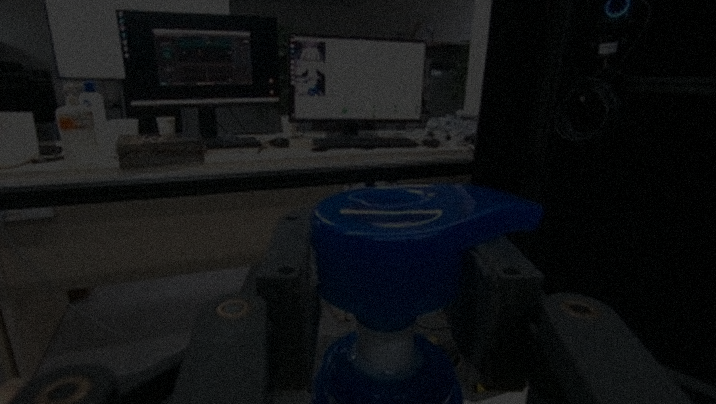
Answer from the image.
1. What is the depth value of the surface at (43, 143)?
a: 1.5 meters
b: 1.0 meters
a
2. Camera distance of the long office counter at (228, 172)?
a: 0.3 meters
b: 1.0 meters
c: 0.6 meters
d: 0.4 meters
b
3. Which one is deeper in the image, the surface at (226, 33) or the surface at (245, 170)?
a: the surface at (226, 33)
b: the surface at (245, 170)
a
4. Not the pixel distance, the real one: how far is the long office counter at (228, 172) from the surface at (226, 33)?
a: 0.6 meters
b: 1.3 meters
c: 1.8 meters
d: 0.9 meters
d
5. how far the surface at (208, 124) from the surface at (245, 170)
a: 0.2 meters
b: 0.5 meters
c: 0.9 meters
c
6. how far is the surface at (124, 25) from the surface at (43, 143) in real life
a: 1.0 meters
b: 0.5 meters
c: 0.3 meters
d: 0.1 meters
b
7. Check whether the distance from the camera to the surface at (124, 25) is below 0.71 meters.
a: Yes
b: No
b
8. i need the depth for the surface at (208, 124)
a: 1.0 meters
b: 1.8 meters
b
